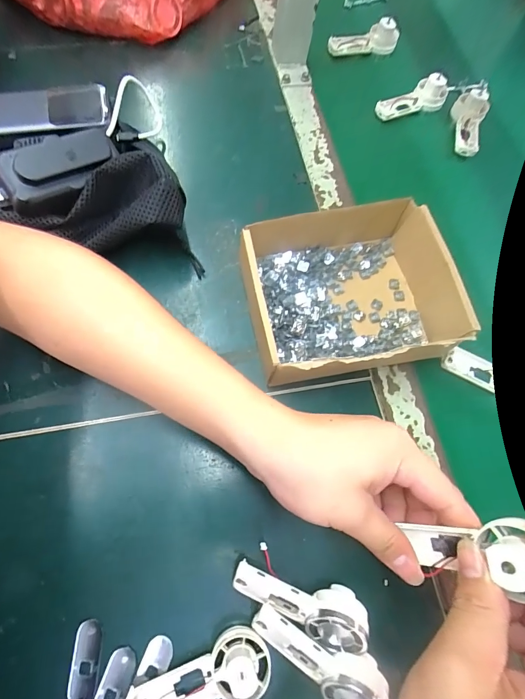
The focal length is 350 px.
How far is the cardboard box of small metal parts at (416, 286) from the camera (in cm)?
31.8
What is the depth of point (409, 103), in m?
0.43
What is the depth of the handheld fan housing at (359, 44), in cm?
49.0
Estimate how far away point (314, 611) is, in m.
0.23
